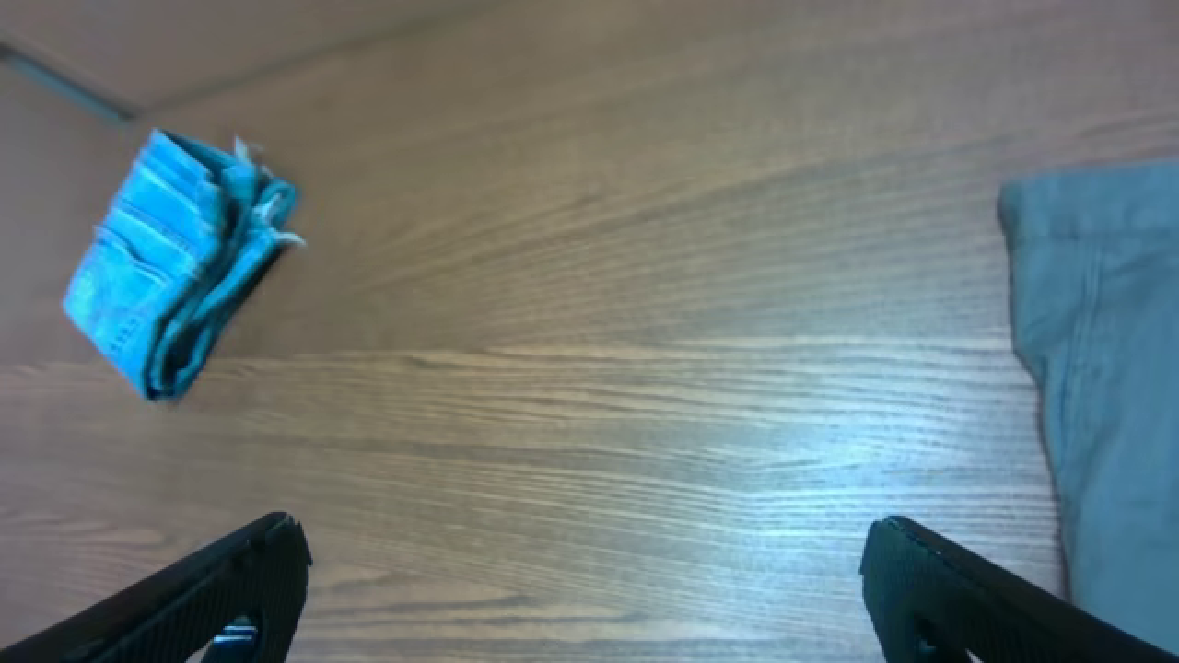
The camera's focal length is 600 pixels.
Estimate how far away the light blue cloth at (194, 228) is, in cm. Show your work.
Actual size: about 23.1 cm
Endpoints: (101, 350), (248, 158)
Size in the image = sqrt((248 - 101)^2 + (350 - 158)^2) = 242 px
Depth = focal length * actual size / size in the image = 600 * 23.1 / 242 = 57.3 cm
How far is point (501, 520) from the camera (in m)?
0.39
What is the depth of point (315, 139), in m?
0.65
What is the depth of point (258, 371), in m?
0.55
